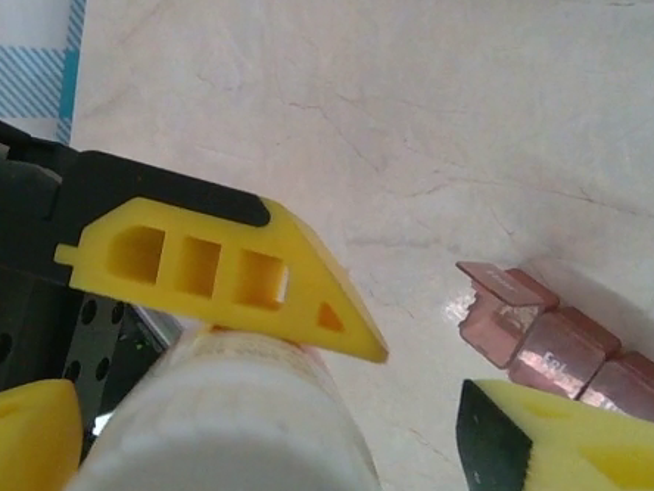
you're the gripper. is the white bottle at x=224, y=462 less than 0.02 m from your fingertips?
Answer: No.
